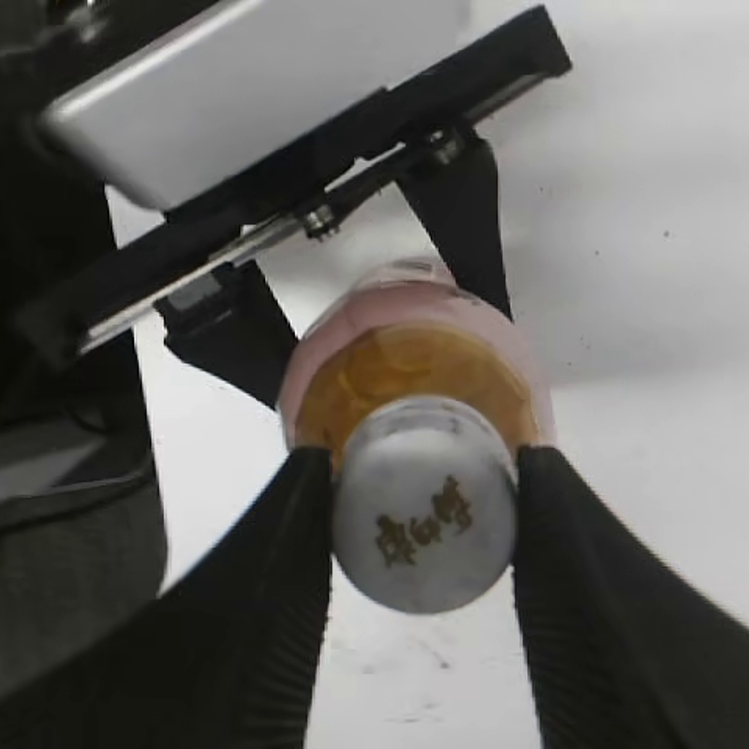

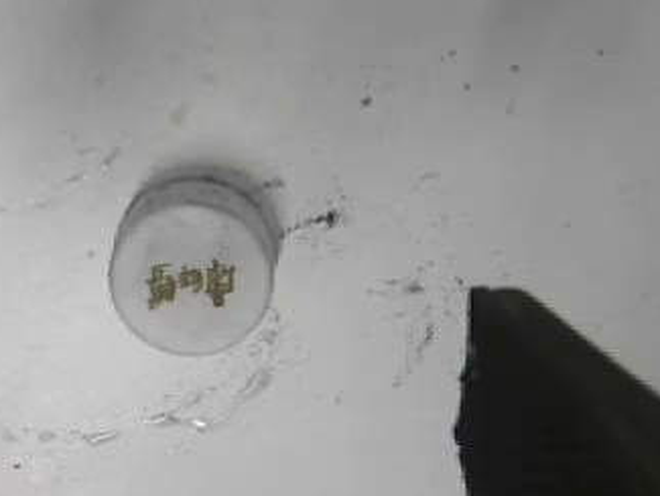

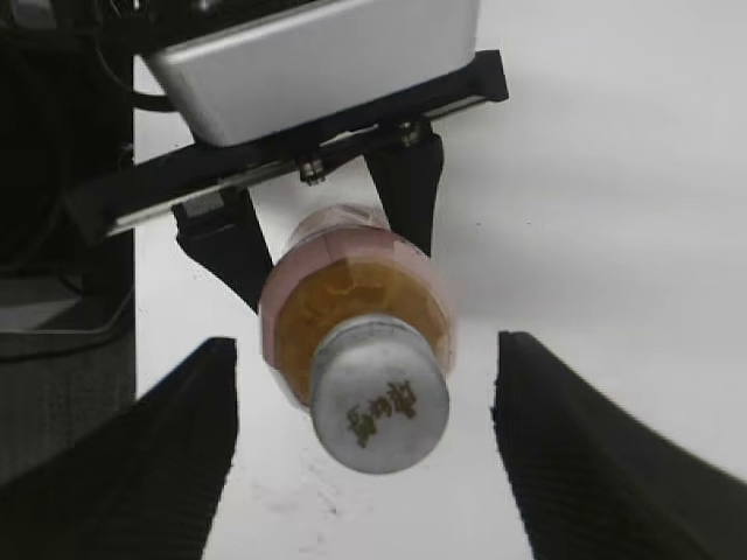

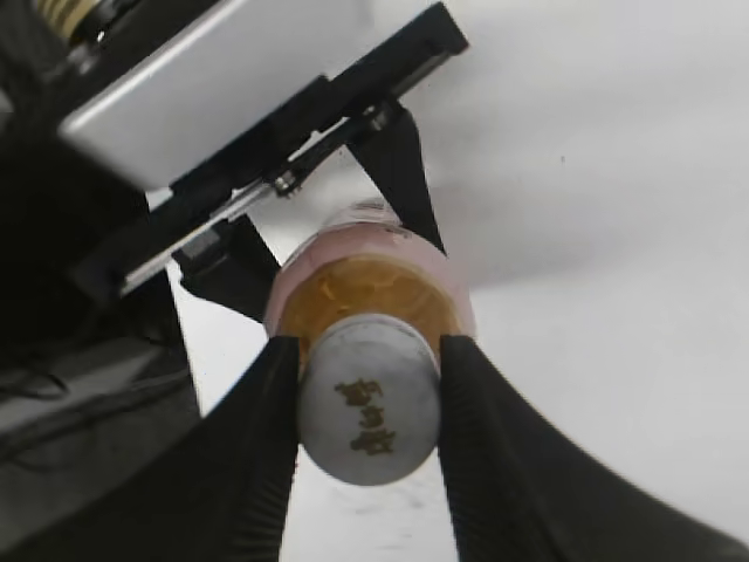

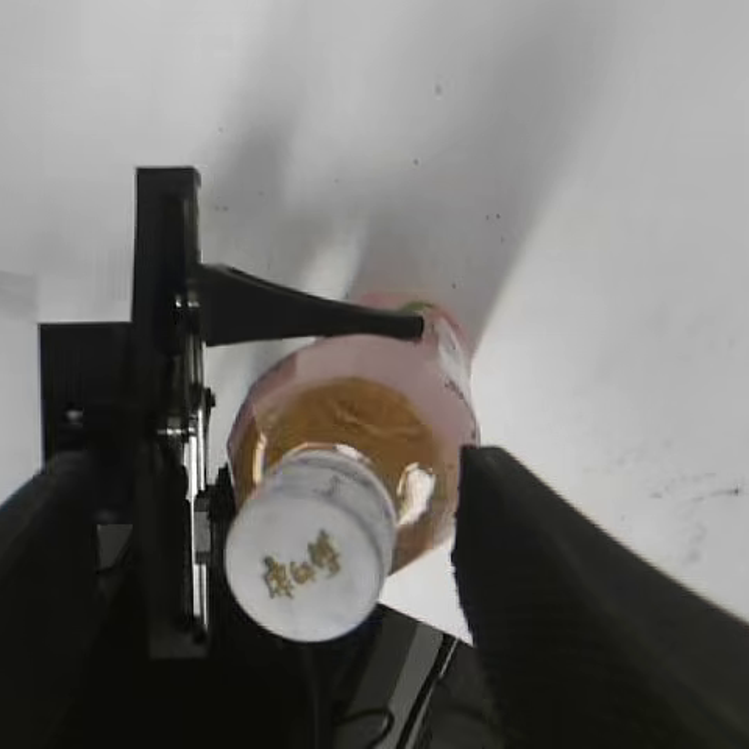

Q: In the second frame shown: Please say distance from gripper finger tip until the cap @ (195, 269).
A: The cap @ (195, 269) lies roughly 0.048 m from the fingertips.
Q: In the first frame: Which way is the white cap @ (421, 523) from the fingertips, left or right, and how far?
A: Taken left-right from the claw, the white cap @ (421, 523) is located 0.001 m to the left.
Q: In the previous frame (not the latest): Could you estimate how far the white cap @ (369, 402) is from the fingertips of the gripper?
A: The gap from the gripper tips to the white cap @ (369, 402) is around 0.012 m.
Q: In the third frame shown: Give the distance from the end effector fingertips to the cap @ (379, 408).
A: From the end effector fingertips to the cap @ (379, 408) it is 0.008 m.
